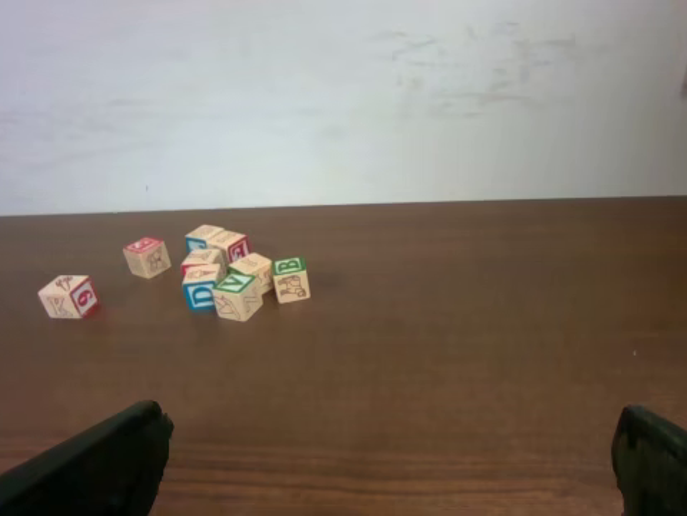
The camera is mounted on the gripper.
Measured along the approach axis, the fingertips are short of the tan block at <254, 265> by 32.3 cm.
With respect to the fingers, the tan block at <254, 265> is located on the left.
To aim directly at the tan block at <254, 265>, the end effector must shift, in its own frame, down.
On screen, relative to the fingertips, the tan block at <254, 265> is higher.
